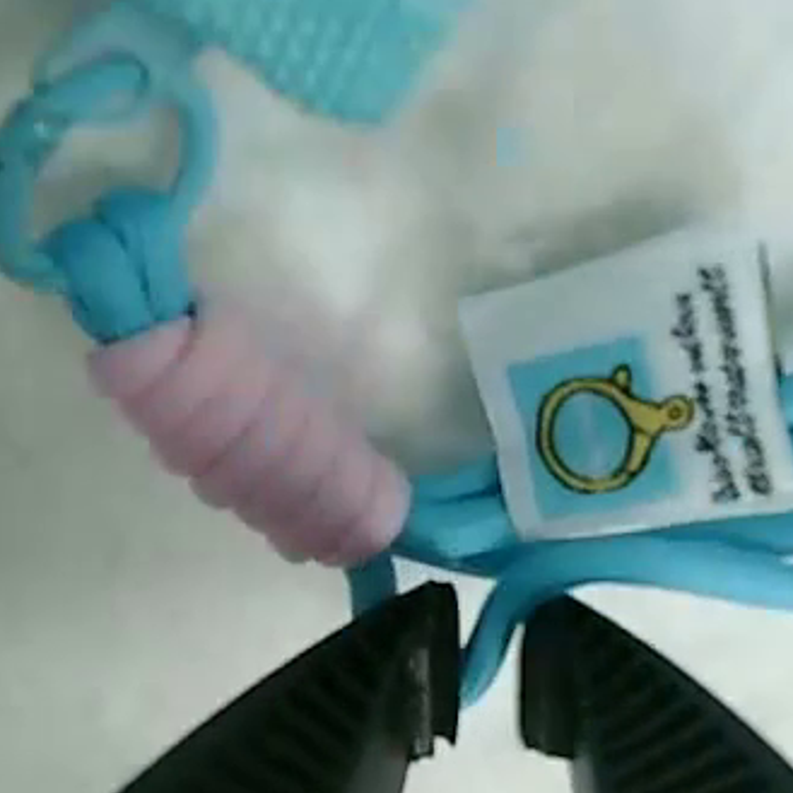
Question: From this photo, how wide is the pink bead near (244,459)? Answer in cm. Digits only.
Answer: 2.0

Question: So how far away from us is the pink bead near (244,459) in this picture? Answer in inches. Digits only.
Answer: 5.4

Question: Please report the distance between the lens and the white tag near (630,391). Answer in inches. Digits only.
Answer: 5.5

